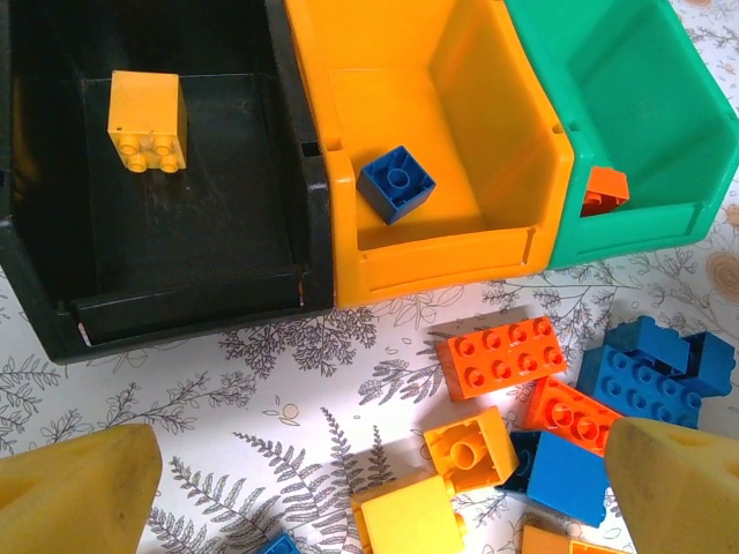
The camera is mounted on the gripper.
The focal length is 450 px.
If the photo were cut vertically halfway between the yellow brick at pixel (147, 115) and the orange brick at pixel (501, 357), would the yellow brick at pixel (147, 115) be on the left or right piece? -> Left
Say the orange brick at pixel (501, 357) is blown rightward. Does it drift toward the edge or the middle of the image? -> The edge
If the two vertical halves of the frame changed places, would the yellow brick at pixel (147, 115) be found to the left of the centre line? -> No
